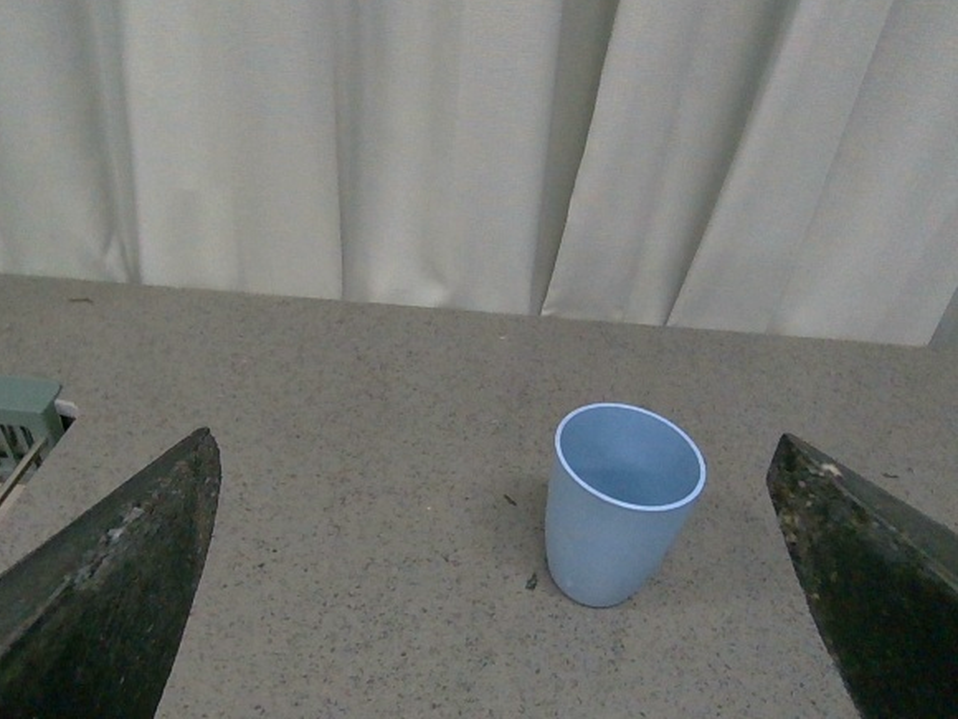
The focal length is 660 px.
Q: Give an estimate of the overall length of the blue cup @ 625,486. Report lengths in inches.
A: 5 inches.
